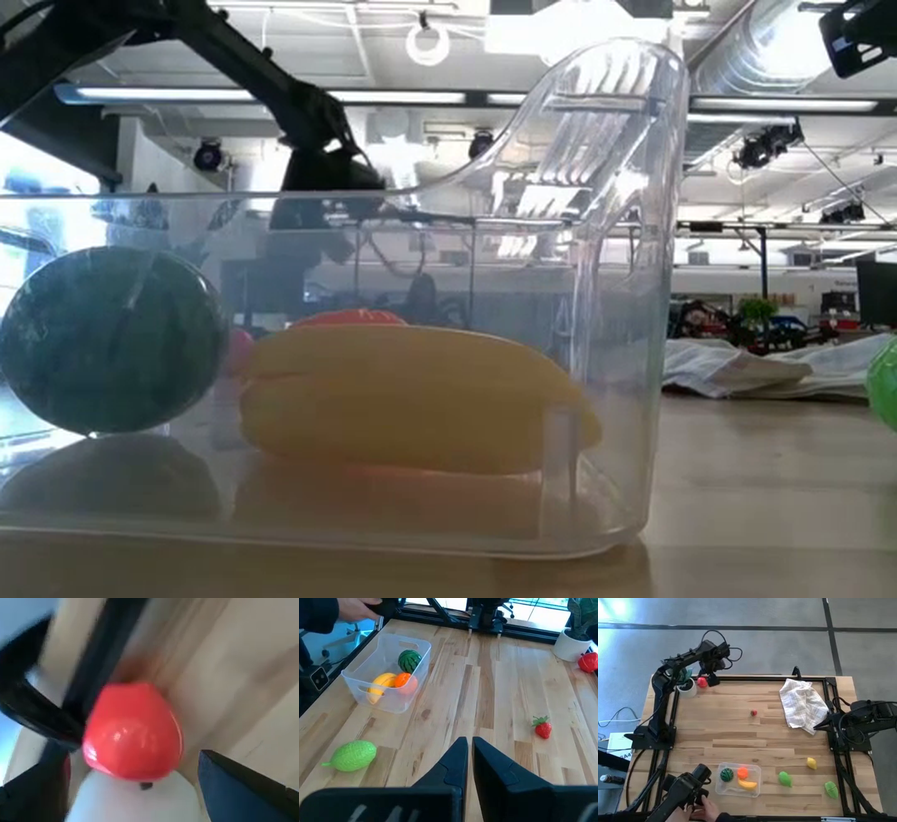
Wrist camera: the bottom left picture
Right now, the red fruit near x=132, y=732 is 4.6 cm from the gripper tips.
